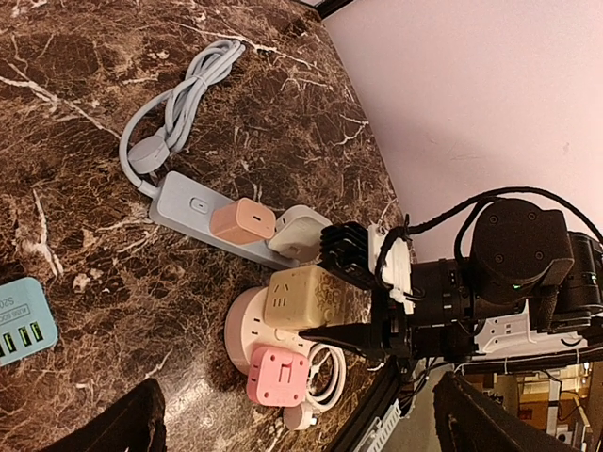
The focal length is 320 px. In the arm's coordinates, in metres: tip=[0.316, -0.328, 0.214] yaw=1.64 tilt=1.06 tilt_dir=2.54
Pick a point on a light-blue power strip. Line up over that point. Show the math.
Light-blue power strip: at (28, 327)
Going straight down, the gripper lands at: (117, 351)
Offset right in the picture ~ -0.075 m
Offset up in the picture ~ 0.011 m
Picture right, in the arm's axes = (cos(yaw), sin(yaw)) = (cos(1.64), sin(1.64)) = (-0.069, 0.998)
Picture up, in the arm's axes = (-sin(yaw), cos(yaw)) = (-0.998, -0.069)
Move = offset right * picture right + offset up * picture up = -0.075 * (-0.069, 0.998) + 0.011 * (-0.998, -0.069) = (-0.006, -0.076) m
Target = tip + move = (0.316, -0.328) + (-0.006, -0.076) = (0.310, -0.404) m
Distance to move = sqrt((-0.006)**2 + (-0.076)**2) = 0.076 m
Lined up to begin with (within 0.02 m)? 0.076 >= 0.02, so no
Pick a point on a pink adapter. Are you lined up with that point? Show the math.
Pink adapter: at (277, 379)
Going straight down, the gripper lands at: (117, 351)
Offset right in the picture ~ 0.138 m
Offset up in the picture ~ -0.023 m
Picture right, in the arm's axes = (cos(yaw), sin(yaw)) = (cos(1.64), sin(1.64)) = (-0.069, 0.998)
Picture up, in the arm's axes = (-sin(yaw), cos(yaw)) = (-0.998, -0.069)
Move = offset right * picture right + offset up * picture up = 0.138 * (-0.069, 0.998) + (-0.023) * (-0.998, -0.069) = (0.013, 0.139) m
Target = tip + move = (0.316, -0.328) + (0.013, 0.139) = (0.329, -0.189) m
Distance to move = sqrt(0.013**2 + 0.139**2) = 0.140 m
Lined up (within 0.02 m)? 0.140 >= 0.02, so no
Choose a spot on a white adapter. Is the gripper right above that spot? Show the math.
White adapter: at (296, 240)
Going straight down, the gripper lands at: (117, 351)
Offset right in the picture ~ 0.149 m
Offset up in the picture ~ 0.113 m
Picture right, in the arm's axes = (cos(yaw), sin(yaw)) = (cos(1.64), sin(1.64)) = (-0.069, 0.998)
Picture up, in the arm's axes = (-sin(yaw), cos(yaw)) = (-0.998, -0.069)
Move = offset right * picture right + offset up * picture up = 0.149 * (-0.069, 0.998) + 0.113 * (-0.998, -0.069) = (-0.123, 0.141) m
Target = tip + move = (0.316, -0.328) + (-0.123, 0.141) = (0.193, -0.187) m
Distance to move = sqrt((-0.123)**2 + 0.141**2) = 0.187 m
Lined up (within 0.02 m)? 0.187 >= 0.02, so no
